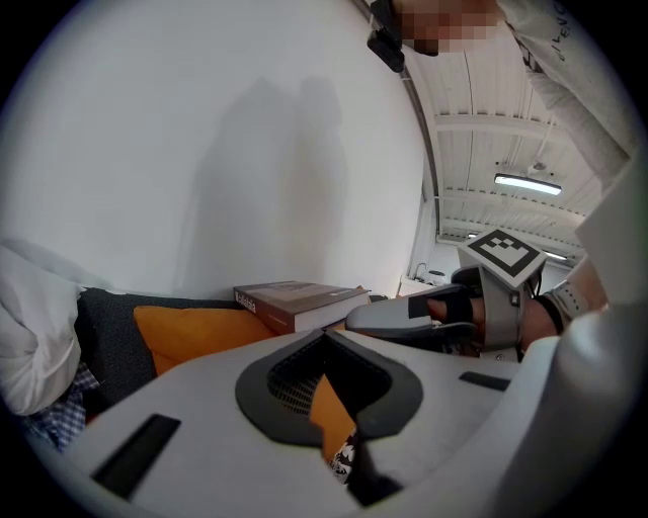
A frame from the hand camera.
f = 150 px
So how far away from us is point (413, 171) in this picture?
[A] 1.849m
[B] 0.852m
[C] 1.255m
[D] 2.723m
[C]

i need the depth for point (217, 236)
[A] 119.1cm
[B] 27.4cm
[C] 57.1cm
[B]

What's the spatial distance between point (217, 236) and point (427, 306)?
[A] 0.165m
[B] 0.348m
[B]

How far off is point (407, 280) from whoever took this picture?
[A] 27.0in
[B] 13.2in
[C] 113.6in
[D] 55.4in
[D]

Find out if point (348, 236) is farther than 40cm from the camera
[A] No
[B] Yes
[B]

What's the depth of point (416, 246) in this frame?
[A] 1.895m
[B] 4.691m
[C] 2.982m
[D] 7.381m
[C]

